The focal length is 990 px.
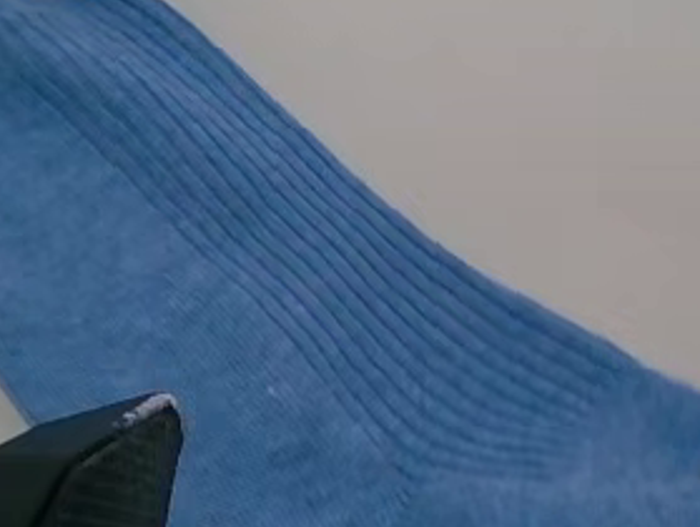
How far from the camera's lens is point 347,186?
18.5 centimetres

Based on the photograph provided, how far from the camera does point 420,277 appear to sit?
173mm

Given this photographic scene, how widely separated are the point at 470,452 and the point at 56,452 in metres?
0.08

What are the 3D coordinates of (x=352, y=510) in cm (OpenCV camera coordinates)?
(0.0, 3.6, 14.0)

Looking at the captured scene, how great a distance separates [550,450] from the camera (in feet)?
0.49

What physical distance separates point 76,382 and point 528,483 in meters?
0.07

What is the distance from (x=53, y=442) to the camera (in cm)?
8.2

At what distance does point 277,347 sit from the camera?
0.16 m

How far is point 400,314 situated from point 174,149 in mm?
52

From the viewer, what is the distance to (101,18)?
8.12 inches

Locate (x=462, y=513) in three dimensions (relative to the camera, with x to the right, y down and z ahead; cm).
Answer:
(1.6, 3.5, 13.6)

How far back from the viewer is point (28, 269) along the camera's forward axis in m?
0.17

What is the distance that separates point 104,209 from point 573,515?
0.10 meters

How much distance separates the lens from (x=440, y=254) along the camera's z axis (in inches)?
6.92

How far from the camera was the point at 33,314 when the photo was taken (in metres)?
0.17

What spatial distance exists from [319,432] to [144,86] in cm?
7.8

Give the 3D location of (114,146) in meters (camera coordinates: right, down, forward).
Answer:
(-0.042, -0.021, 0.185)

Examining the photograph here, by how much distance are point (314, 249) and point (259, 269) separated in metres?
0.01
